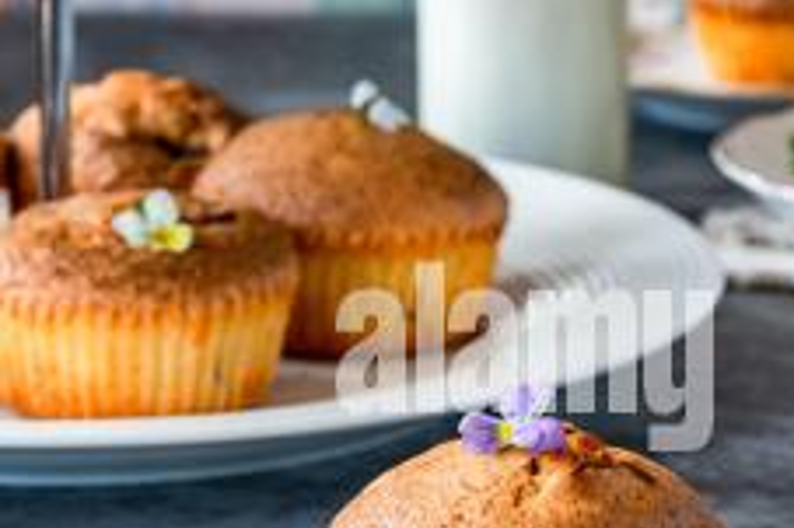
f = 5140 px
### Please tell me the depth of the glass milk bottle as seen from the camera. Reply in plain English.
It's roughly 1.47 m from the lens.

### Please tell me the depth of the blurred muffin in background near (362, 215) as seen from the camera. Reply in plain English.
It's roughly 1.28 m from the lens.

### Please tell me the depth of point (12, 354) as seen from the camera. Reply in plain English.
It's roughly 1.22 m from the lens.

